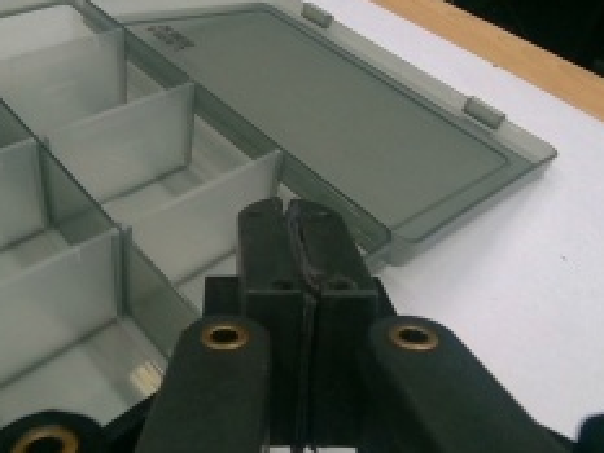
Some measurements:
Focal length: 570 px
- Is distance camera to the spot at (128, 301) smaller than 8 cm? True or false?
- false
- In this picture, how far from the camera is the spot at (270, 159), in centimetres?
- I'd estimate 18.7 cm.
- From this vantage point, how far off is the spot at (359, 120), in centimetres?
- Roughly 27.9 cm from the viewpoint.
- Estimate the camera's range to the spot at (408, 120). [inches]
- About 11.3 in from the camera.
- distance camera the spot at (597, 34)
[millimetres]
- The camera is 1481 mm from the spot at (597, 34).
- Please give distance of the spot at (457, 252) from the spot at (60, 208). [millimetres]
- They're about 151 mm apart.
